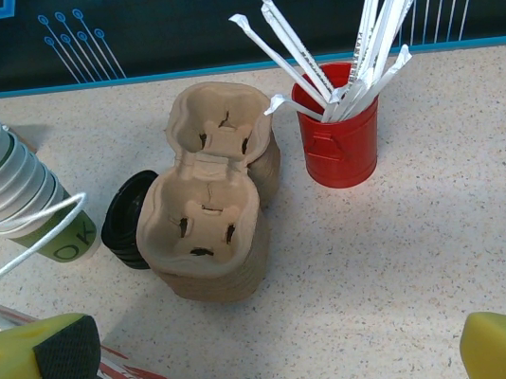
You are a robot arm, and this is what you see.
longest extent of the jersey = Not in view.
